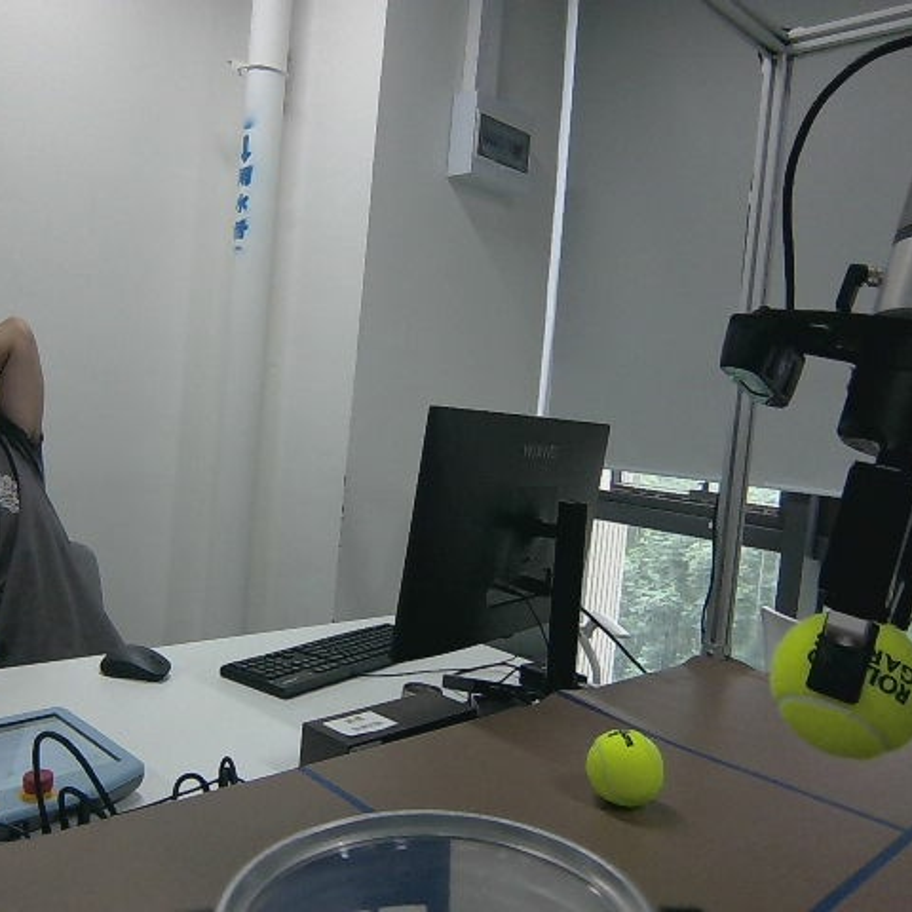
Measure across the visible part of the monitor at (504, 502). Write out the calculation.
True size ≈ 31.4 cm
Opposite edges: (484, 640), (518, 415)
Apparent size = sqrt((518 - 484)^2 + (640 - 415)^2) = 228 px
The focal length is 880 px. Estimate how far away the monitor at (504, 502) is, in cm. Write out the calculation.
Distance = focal length * true size / apparent size = 880 * 31.4 / 228 = 121.2 cm
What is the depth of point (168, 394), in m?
2.805
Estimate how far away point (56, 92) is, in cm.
246.8
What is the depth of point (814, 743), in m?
0.407
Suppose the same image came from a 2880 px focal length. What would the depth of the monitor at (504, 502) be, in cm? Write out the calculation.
Distance = focal length * true size / apparent size = 2880 * 31.4 / 228 = 396.6 cm
